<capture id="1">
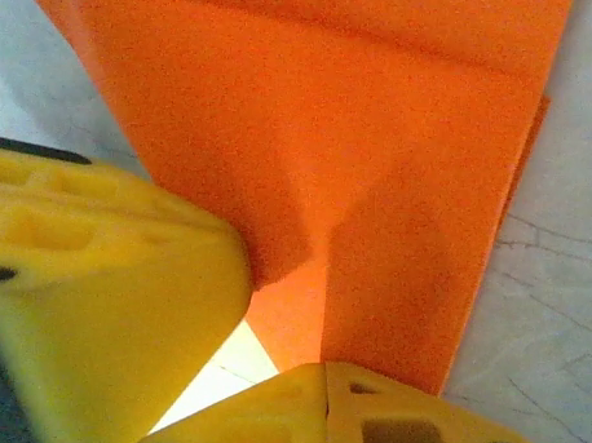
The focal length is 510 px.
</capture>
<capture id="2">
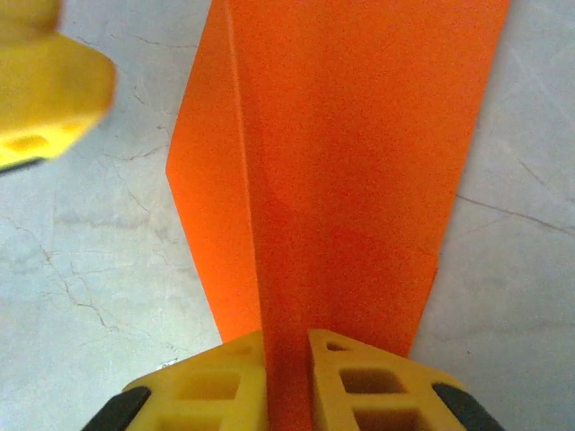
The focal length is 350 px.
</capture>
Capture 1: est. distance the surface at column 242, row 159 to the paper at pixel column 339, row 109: 21 millimeters
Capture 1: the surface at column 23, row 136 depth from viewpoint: 129 millimeters
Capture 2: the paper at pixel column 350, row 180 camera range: 93 millimeters
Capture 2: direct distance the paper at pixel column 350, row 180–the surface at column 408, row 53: 34 millimeters
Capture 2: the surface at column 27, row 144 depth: 103 millimeters
